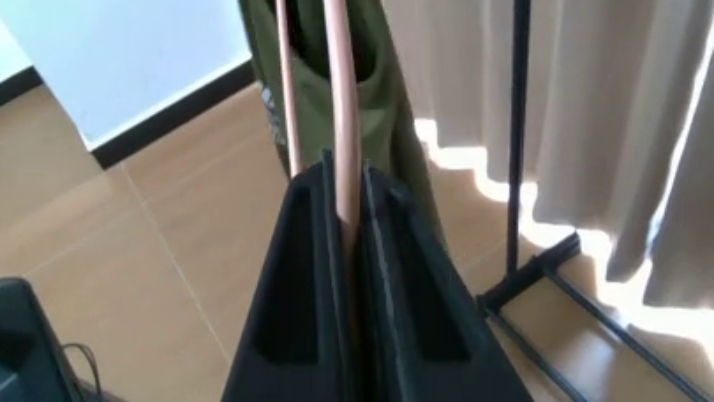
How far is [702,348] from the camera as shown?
3.532 feet

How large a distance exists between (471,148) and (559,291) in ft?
1.38

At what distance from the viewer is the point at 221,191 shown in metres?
1.68

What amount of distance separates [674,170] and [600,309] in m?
0.33

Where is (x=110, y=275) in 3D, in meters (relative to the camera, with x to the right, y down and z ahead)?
(-0.711, 0.217, 1.580)

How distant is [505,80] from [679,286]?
506 millimetres

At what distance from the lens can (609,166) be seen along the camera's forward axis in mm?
1057

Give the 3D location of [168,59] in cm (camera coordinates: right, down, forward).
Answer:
(-64.1, -48.3, 188.8)

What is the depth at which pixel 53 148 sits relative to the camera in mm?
2045

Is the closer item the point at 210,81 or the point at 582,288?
the point at 582,288

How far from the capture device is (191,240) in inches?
62.55

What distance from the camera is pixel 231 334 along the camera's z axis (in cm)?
135.9

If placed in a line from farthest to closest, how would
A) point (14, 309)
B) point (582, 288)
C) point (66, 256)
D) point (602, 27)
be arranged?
point (66, 256), point (582, 288), point (602, 27), point (14, 309)

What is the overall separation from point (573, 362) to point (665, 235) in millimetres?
288

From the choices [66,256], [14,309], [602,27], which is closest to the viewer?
[14,309]

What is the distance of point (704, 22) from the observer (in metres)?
0.75

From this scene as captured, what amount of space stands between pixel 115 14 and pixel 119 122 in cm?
37.6

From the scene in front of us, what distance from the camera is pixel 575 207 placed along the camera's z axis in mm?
1197

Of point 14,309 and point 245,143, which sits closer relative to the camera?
point 14,309

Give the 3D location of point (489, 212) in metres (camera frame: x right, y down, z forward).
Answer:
(0.309, 0.028, 1.380)

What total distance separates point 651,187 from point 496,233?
383mm

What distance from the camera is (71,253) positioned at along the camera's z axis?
1.68 m

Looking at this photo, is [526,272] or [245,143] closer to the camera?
[526,272]
